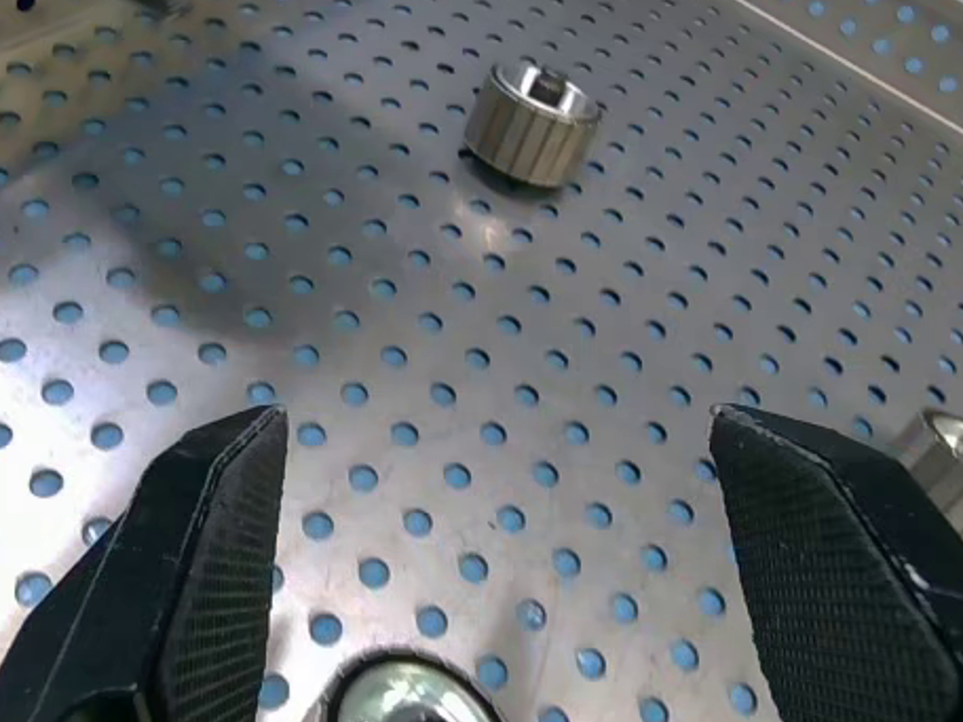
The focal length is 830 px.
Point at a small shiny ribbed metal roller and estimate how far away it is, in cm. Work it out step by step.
Pixel: (531, 123)
Endpoints: (478, 96), (585, 150)
Span in the image = √((585 − 478)² + (150 − 96)²) = 120 px
True span ≈ 3.4 cm
Depth = focal length × true span ÷ span in the image = 830 × 3.4 ÷ 120 = 23.5 cm
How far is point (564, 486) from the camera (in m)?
0.19
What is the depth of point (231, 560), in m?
0.08
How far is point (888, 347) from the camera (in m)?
0.24
